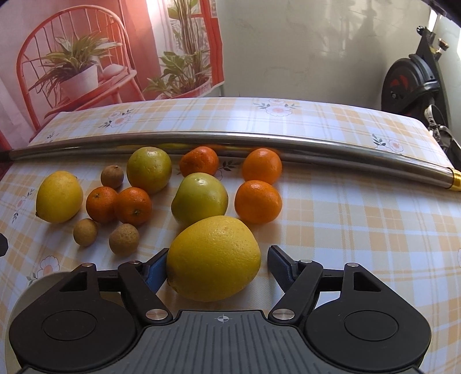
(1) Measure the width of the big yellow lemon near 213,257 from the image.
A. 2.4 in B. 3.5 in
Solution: A. 2.4 in
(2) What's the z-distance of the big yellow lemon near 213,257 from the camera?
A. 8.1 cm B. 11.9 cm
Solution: B. 11.9 cm
